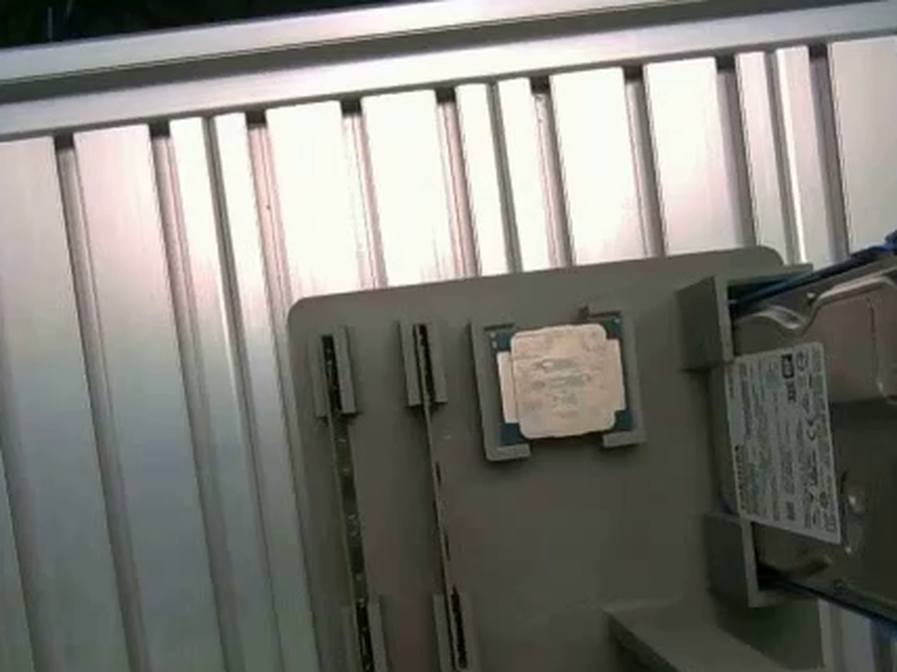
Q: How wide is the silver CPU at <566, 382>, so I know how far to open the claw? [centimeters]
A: roughly 5.0 cm
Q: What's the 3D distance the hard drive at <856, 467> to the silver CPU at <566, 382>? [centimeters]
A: Around 11.8 cm, point to point.
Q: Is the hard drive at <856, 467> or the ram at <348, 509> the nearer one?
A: Going with the hard drive.
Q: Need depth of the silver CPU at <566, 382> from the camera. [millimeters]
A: Approximately 327 mm.
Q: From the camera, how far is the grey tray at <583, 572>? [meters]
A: Its depth is about 0.343 m.
